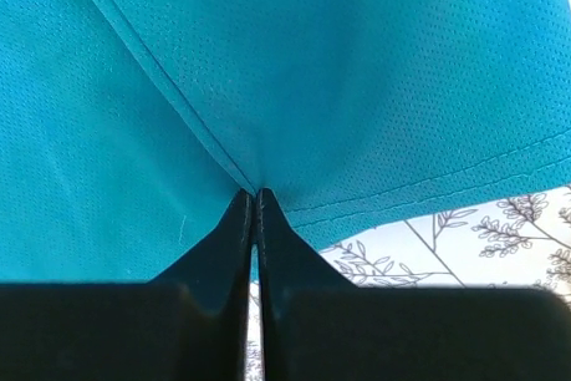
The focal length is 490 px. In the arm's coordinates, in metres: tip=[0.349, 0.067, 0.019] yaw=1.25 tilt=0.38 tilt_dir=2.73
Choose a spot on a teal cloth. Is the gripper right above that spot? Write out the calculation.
Teal cloth: at (125, 26)
Spot straight below the gripper: (254, 190)
Error right in the picture ≈ -0.034 m
Error up in the picture ≈ 0.051 m
Picture right, in the arm's axes = (cos(yaw), sin(yaw)) = (cos(1.25), sin(1.25)) = (0.315, 0.949)
Picture up, in the arm's axes = (-sin(yaw), cos(yaw)) = (-0.949, 0.315)
Move = error right × picture right + error up × picture up = -0.034 × (0.315, 0.949) + 0.051 × (-0.949, 0.315) = (-0.059, -0.016) m
Goal = tip + move = (0.349, 0.067) + (-0.059, -0.016) = (0.290, 0.051) m
Length of the move = √((-0.059)² + (-0.016)²) = 0.061 m
Lined up (within 0.02 m)? 0.061 ≥ 0.02, so no
